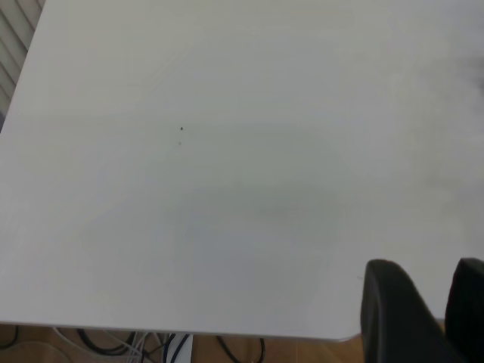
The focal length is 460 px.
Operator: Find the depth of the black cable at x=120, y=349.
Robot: 122.2 cm
